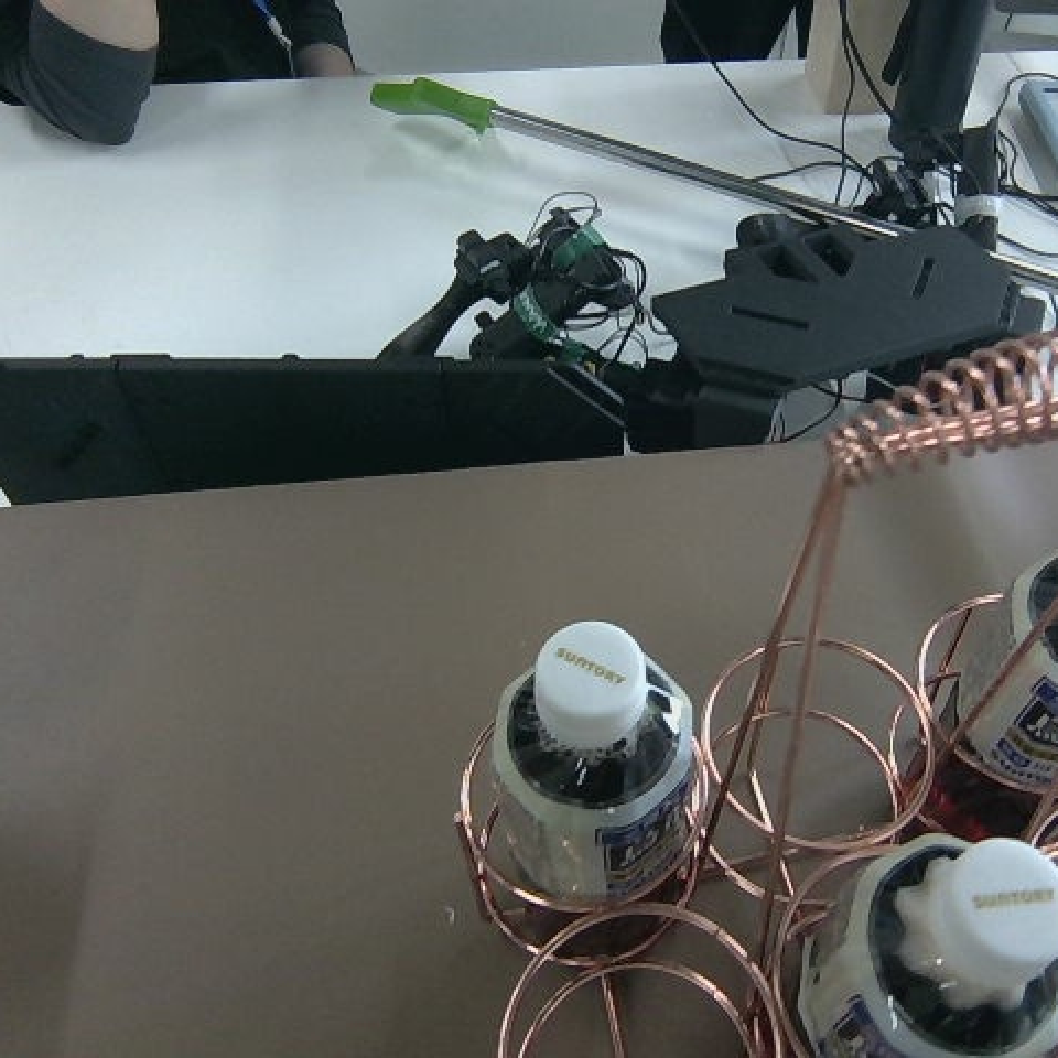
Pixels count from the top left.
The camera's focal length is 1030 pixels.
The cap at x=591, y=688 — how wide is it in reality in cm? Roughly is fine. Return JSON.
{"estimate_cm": 3}

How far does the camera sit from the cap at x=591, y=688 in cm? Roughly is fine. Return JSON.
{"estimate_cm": 27}

